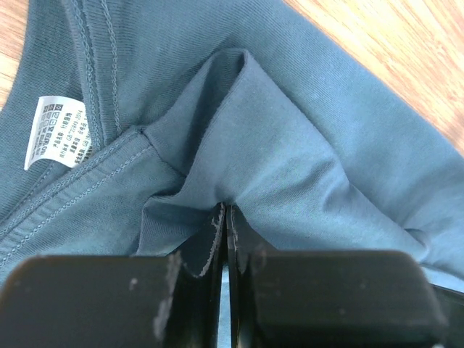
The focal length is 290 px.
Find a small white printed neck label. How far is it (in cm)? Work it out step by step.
Location: (59, 130)
Endpoints: (54, 96), (58, 162)
Size in pixels = sqrt((58 - 54)^2 + (162 - 96)^2) = 66 px
True size: about 2.6 cm
Depth = focal length * true size / size in pixels = 290 * 2.6 / 66 = 11.4 cm
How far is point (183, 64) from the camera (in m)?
0.12
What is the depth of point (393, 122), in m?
0.17
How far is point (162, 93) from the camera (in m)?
0.12
